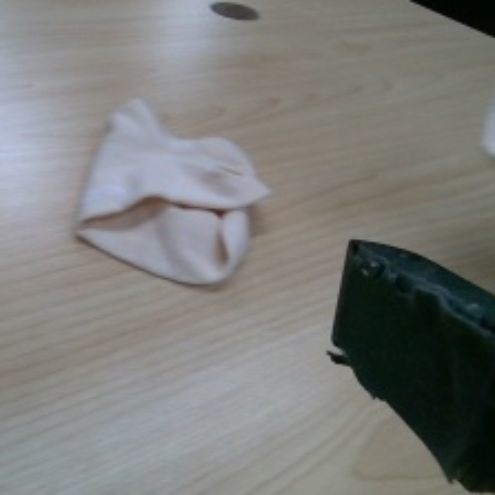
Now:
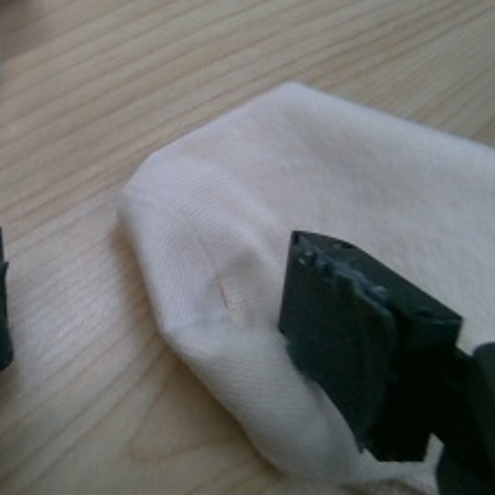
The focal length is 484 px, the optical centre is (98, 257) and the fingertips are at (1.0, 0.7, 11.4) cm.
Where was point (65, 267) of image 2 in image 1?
[299, 363]
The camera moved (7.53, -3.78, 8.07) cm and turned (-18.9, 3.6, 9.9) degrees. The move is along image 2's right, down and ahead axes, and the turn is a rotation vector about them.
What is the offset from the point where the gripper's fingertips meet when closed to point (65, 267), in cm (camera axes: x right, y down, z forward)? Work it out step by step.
In image 1: (299, 363)
Lens distortion: small
With the camera's turn undone = (299, 363) rotated by (18.9, -3.6, -9.9) degrees = (264, 169)
Disparity in x = 264 - 65 = 199 px
Pixels from centre = 264 - 98 = 166 px
Depth = (focal length * move right - pixels from centre * move ahead) / disparity = (484 * 7.53 - 166 * 8.07) / 199 = (3644.52 - 1339.62) / 199 = 2304.9 / 199 = 11.6 cm
Right of the camera = (x - centre x) * depth / focal length = (65 - 98) * 11.6 / 484 = -0.8 cm
Down from the camera = (y - centre y) * depth / focal length = (267 - 257) * 11.6 / 484 = 0.2 cm
From the fingertips = (right, down, depth) - fingertips = (-0.8, 0.2, 11.6) - (1.0, 0.7, 11.4) = (-1.8, -0.5, 0.2) cm
Between the fingers? yes
